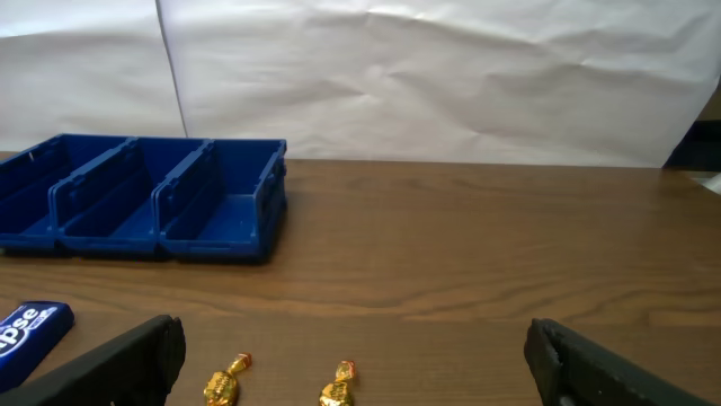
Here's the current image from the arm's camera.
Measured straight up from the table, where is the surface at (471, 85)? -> 0.128 m
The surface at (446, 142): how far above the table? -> 0.038 m
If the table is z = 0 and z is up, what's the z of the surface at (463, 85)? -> 0.128 m
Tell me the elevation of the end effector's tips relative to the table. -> 0.172 m
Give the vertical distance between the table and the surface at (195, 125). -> 0.057 m
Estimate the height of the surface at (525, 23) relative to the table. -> 0.214 m
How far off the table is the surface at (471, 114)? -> 0.086 m
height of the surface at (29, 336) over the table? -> 0.022 m
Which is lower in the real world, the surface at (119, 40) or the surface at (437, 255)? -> The surface at (437, 255)
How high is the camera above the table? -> 0.248 m
